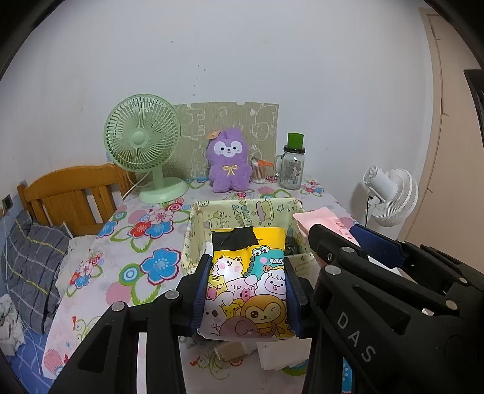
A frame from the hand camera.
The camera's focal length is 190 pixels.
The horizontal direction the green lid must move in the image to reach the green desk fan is left.
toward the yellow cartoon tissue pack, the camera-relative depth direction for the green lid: closer
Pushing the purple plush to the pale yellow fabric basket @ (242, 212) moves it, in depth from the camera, closer
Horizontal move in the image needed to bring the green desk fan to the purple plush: right.
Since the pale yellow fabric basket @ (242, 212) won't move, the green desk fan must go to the right in the image to meet it.
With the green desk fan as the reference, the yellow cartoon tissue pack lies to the right in the picture.
